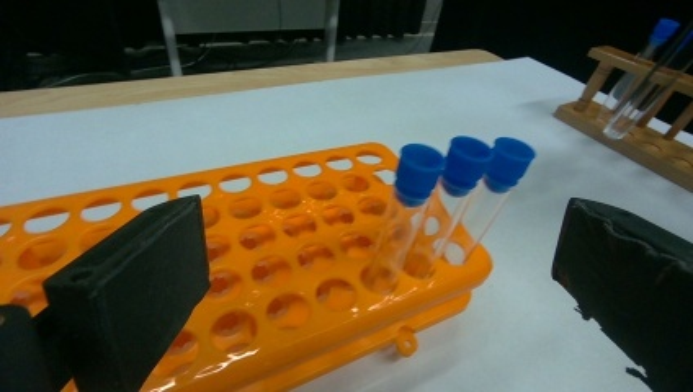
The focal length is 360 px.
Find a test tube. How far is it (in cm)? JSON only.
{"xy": [419, 167], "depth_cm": 11.9}
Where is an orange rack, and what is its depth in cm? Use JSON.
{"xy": [290, 319], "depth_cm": 15.2}
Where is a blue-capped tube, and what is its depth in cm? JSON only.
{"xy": [514, 154], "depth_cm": 13.8}
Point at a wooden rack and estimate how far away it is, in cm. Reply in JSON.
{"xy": [648, 146], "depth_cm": 38.2}
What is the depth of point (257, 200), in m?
0.198
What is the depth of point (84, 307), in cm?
5.2
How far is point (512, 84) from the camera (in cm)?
50.4
